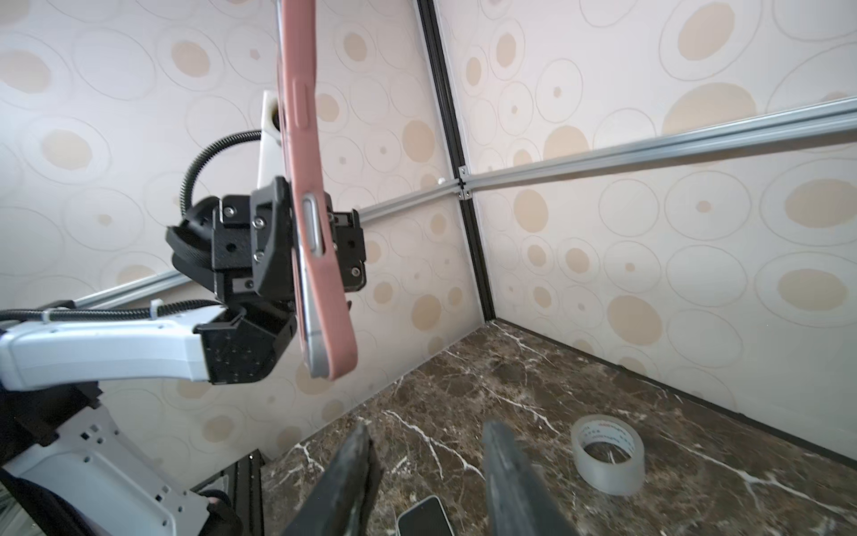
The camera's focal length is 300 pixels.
**Question:** Relative to the gripper, where exactly is the pink phone case @ column 296, row 71: left/right, above/below, ahead/behind?
**Answer:** left by 1.8 inches, up by 3.8 inches, forward by 2.6 inches

